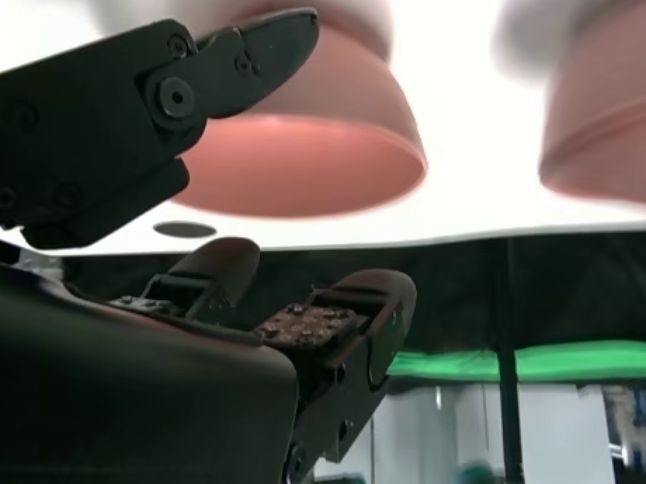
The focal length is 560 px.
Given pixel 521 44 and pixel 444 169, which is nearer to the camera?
pixel 521 44

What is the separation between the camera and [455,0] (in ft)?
0.720

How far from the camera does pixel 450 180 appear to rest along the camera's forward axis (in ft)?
1.381

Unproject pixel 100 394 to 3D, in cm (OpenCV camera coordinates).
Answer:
(-2.5, 1.7, 6.3)

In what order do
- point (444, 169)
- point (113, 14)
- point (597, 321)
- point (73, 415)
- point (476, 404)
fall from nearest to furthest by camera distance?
point (73, 415)
point (113, 14)
point (444, 169)
point (597, 321)
point (476, 404)

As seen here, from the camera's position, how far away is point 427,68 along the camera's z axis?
0.267 metres

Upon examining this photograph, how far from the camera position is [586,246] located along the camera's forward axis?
0.878m

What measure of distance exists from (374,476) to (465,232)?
61.42 inches

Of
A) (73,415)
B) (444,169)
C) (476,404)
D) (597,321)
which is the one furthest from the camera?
(476,404)

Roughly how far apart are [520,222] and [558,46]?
0.996 feet

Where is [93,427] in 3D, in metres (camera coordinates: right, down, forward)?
(-0.026, 0.021, 0.062)

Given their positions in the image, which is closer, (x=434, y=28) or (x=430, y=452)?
(x=434, y=28)

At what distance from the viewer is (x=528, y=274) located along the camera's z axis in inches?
35.89

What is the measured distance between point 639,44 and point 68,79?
21.0cm

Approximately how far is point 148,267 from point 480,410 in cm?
123.3

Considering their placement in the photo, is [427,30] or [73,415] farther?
[427,30]

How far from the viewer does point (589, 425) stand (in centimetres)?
188.9

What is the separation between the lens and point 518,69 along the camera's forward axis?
0.270 metres

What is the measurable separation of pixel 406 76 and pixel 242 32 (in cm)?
18.4

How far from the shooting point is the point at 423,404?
1890mm

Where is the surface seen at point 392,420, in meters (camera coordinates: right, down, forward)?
(0.238, 0.612, 1.930)

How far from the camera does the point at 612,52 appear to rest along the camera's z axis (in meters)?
0.217

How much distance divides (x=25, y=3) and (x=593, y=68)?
0.229 m
